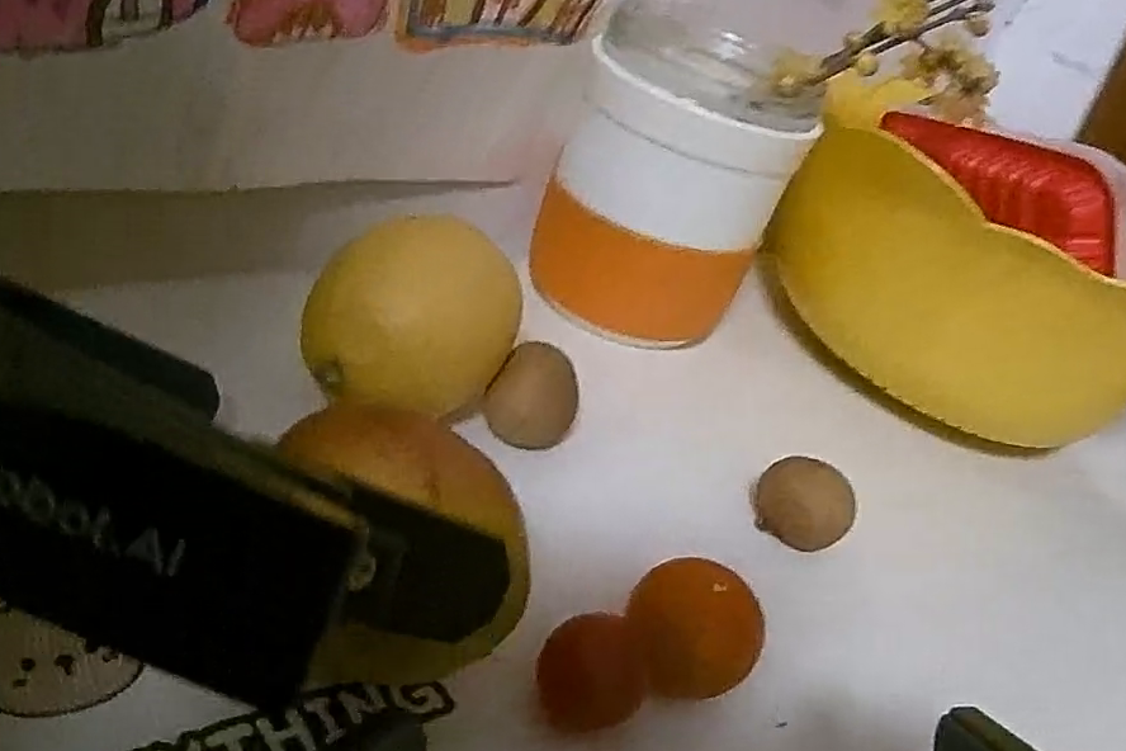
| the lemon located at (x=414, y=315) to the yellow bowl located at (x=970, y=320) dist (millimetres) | 193 |
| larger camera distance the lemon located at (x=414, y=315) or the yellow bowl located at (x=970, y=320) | yellow bowl |
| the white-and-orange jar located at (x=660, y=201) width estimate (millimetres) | 73 |
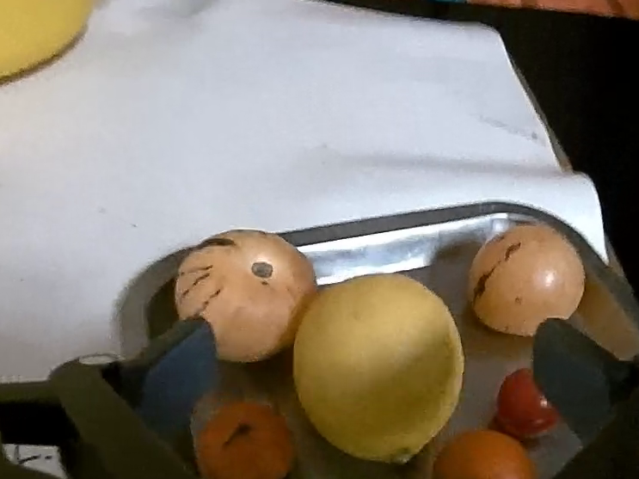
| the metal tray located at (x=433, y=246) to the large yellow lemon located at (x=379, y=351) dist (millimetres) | 112 |
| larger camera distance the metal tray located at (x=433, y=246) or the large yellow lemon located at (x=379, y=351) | metal tray |
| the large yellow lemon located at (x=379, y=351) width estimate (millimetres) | 53 |
